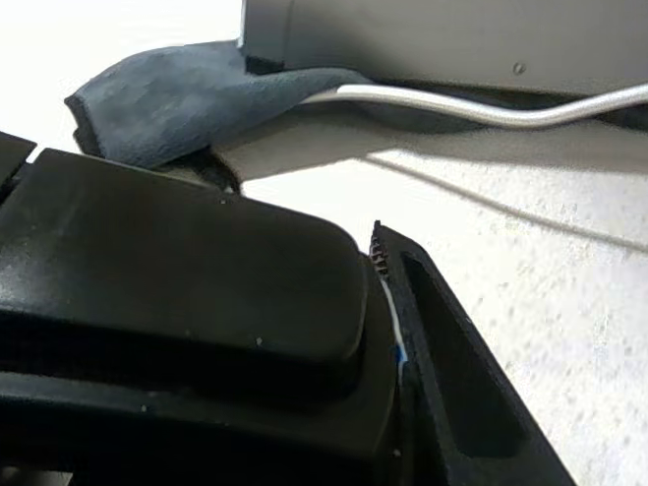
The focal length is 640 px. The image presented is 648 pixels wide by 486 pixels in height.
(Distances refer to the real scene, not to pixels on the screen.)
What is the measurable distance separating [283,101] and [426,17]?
107 mm

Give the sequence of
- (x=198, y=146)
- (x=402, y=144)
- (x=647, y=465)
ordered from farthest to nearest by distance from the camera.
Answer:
1. (x=402, y=144)
2. (x=198, y=146)
3. (x=647, y=465)

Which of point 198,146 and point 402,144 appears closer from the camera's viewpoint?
point 198,146

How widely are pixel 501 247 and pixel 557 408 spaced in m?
0.109

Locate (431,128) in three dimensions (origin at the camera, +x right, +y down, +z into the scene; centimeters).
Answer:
(7.2, -7.9, 45.6)

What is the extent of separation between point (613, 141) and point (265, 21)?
0.897 feet

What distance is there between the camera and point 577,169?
0.458m

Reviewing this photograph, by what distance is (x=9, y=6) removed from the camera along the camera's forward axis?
464 millimetres

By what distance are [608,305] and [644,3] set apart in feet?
0.676

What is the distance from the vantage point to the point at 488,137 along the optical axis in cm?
47.1

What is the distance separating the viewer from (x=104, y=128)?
33.4cm

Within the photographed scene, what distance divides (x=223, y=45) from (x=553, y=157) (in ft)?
0.794

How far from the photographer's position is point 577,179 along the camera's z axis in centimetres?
44.9

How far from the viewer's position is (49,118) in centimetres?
36.8

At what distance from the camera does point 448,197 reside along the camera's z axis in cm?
40.9

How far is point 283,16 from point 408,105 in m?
0.103

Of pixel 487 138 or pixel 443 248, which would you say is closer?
pixel 443 248

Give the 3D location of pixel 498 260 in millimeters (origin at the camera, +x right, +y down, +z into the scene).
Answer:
(97, 11, 372)

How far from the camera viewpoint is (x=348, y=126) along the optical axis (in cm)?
44.7

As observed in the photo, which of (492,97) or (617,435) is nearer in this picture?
(617,435)

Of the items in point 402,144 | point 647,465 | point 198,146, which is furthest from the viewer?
point 402,144

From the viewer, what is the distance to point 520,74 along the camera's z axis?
0.458 metres

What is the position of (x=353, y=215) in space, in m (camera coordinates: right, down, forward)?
(0.016, -0.015, 0.376)
